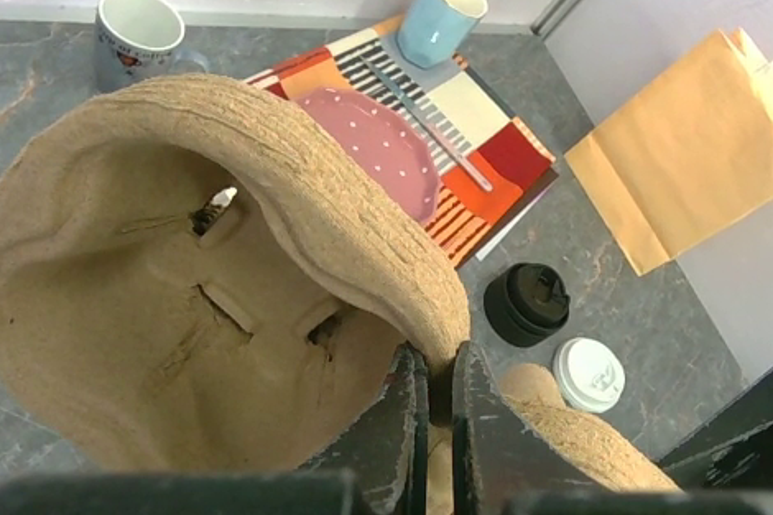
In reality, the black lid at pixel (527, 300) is 3.7 inches wide.
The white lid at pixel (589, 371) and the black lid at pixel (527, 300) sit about 5.0 inches from each other.
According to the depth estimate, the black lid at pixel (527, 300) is 27.4 inches from the camera.
